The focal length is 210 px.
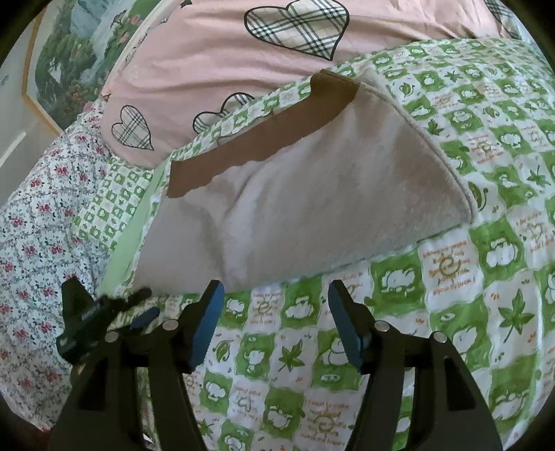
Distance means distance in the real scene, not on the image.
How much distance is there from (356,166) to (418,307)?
14.5 centimetres

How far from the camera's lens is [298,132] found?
0.28m

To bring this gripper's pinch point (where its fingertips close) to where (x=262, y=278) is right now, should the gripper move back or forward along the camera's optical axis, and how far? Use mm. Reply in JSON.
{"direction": "forward", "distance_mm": 74}

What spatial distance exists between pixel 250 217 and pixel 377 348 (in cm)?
21.5

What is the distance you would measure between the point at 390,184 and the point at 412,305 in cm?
10.2

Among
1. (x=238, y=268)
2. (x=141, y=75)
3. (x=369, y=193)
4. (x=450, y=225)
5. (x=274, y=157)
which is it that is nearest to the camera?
(x=450, y=225)

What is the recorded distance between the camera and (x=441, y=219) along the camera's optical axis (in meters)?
0.12

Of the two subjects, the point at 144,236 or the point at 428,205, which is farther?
the point at 144,236

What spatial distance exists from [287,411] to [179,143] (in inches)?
27.02

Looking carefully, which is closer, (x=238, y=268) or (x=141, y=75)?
(x=238, y=268)

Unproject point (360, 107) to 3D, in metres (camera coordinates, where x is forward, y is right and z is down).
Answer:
(0.219, 0.107, -0.152)

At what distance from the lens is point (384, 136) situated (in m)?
0.18

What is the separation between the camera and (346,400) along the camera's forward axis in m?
0.09

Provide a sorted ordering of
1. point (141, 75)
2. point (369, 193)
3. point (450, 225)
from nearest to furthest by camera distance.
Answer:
point (450, 225) < point (369, 193) < point (141, 75)

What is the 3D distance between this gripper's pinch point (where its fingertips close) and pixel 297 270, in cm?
5.9

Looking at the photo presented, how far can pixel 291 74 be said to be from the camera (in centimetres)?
37.6

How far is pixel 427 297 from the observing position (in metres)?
0.10

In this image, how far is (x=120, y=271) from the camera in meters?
0.46

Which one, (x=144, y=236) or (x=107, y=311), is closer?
(x=107, y=311)

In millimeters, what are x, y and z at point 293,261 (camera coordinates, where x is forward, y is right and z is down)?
(193, 17, 30)

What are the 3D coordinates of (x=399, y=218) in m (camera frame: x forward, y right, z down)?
(0.141, 0.093, -0.008)

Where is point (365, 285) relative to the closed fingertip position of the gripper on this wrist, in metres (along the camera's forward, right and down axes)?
(0.011, 0.063, 0.004)

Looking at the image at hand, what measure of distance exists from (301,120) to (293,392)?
1.051ft

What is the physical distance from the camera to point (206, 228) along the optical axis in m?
0.29

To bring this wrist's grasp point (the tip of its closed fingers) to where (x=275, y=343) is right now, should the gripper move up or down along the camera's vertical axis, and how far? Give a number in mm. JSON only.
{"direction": "down", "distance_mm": 61}

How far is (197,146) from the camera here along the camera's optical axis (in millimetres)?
516

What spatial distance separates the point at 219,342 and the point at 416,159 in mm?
257
